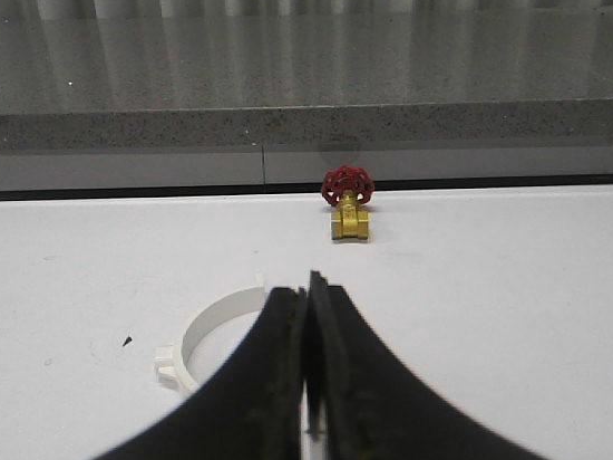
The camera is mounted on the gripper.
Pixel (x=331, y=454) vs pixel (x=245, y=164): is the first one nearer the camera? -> Yes
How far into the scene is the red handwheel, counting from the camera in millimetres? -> 524 mm
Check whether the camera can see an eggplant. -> No
